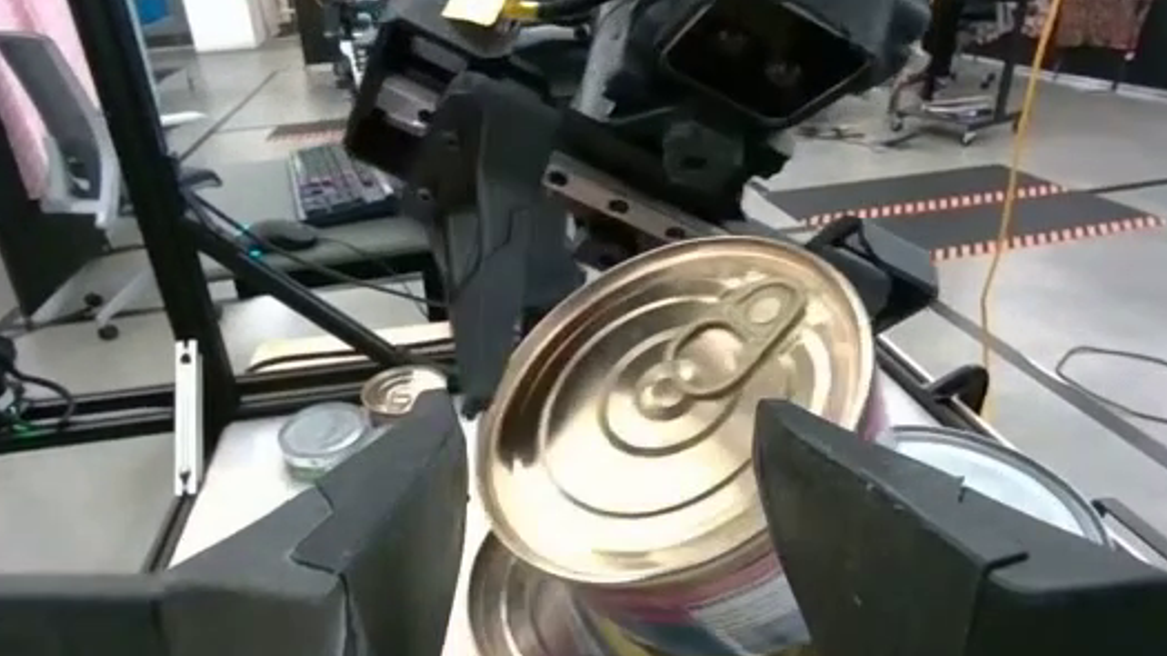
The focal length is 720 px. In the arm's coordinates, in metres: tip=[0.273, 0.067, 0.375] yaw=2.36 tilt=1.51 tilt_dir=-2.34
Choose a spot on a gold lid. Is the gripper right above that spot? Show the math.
Gold lid: at (683, 399)
Going straight down, the gripper lands at: (625, 594)
Gap right in the image ≈ 0.016 m
Gap up in the image ≈ 0.037 m
Image right, in the arm's axes = (cos(yaw), sin(yaw)) = (cos(2.36), sin(2.36)) = (-0.710, 0.704)
Image up, in the arm's axes = (-sin(yaw), cos(yaw)) = (-0.704, -0.710)
Move = gap right × image right + gap up × image up = 0.016 × (-0.710, 0.704) + 0.037 × (-0.704, -0.710) = (-0.037, -0.015) m
Target = tip + move = (0.273, 0.067) + (-0.037, -0.015) = (0.236, 0.052) m
Distance to move = √((-0.037)² + (-0.015)²) = 0.040 m
Lined up (within 0.02 m)? 0.040 ≥ 0.02, so no
